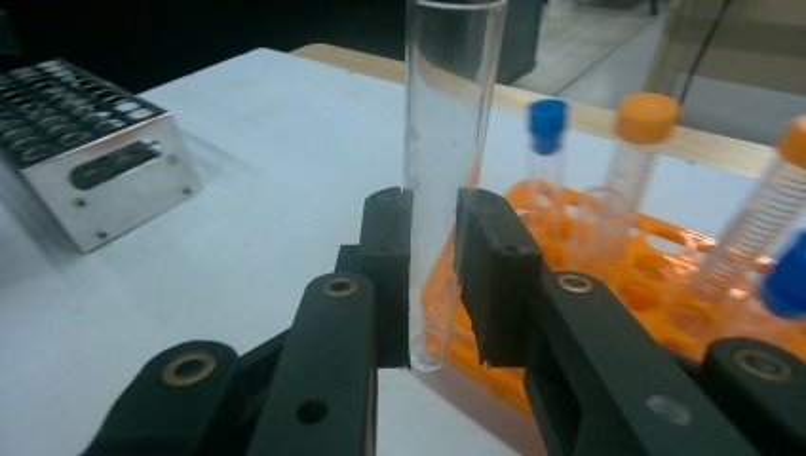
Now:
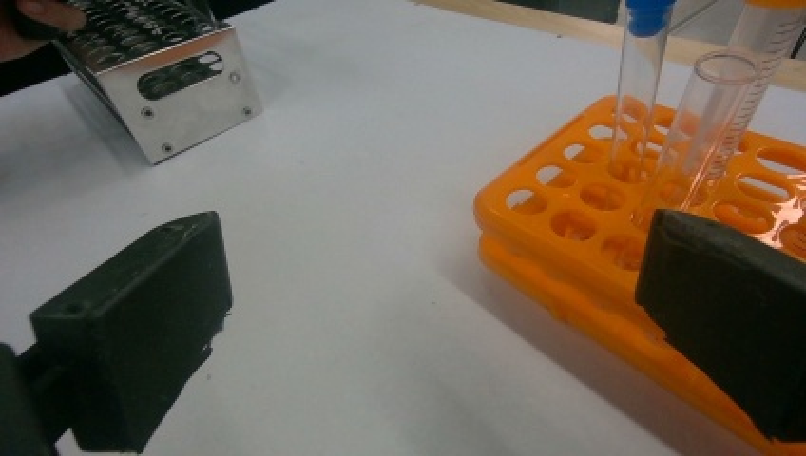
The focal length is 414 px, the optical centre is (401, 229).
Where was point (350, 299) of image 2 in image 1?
hidden
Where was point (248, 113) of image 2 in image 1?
[187, 192]
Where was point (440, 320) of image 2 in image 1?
[390, 405]
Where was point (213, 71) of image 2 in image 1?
[151, 153]
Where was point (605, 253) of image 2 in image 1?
hidden
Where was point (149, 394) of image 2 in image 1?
on the gripper
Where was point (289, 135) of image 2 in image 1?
[232, 215]
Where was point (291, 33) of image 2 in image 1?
[229, 102]
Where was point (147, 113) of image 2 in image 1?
[79, 203]
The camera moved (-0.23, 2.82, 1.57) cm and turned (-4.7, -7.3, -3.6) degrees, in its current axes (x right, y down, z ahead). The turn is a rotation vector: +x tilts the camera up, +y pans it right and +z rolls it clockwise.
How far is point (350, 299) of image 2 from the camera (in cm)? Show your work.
Same point in image 1: hidden, so can't triangulate
Depth by eye: about 21.2 cm
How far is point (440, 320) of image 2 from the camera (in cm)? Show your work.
Same point in image 1: (390, 405)
Lens distortion: small
With the camera's turn undone = (390, 405) rotated by (4.7, 7.3, 3.6) degrees = (433, 367)
Shift in y = 367 - 320 = 47 px
Pixels from centre = 367 - 229 = 138 px
Depth = (focal length * move down - pixels from centre * move ahead) / shift = (414 * 2.82 - 138 * 1.57) / 47 = (1167.48 - 216.66) / 47 = 950.82 / 47 = 20.2 cm
